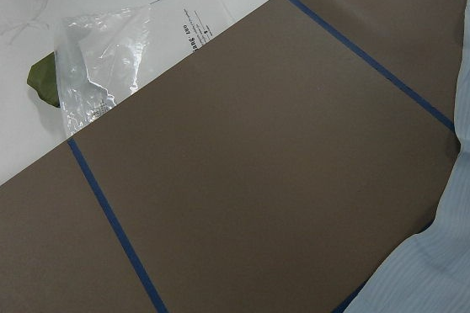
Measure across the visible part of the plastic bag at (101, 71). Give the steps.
Physical size ≈ 14.5 cm
Endpoints: (56, 76), (139, 67)
Size in pixels = √((139 − 56)² + (76 − 67)²) = 83 px
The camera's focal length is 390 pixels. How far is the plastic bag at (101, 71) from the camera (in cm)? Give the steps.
Distance = focal length × physical size ÷ size in pixels = 390 × 14.5 ÷ 83 = 68.1 cm
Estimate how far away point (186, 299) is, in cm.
43.7
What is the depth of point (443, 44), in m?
0.544
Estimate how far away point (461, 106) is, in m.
0.493
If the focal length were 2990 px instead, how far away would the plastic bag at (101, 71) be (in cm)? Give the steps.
Distance = focal length × physical size ÷ size in pixels = 2990 × 14.5 ÷ 83 = 522.3 cm
